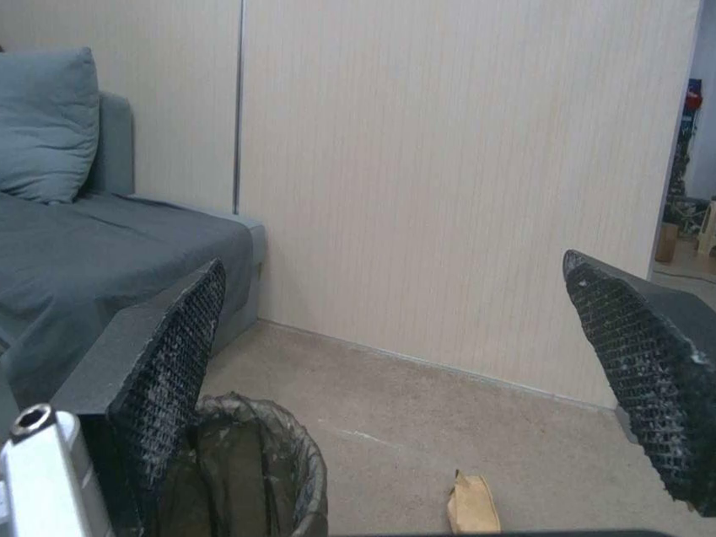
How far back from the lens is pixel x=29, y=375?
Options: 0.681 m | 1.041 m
0.681 m
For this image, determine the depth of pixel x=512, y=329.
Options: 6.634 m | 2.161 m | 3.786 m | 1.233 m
1.233 m
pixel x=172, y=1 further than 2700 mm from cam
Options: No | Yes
No
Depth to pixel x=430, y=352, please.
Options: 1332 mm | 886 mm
1332 mm
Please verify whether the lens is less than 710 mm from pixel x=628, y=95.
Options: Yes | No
No
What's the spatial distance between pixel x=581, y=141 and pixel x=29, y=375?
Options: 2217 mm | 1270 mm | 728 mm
1270 mm
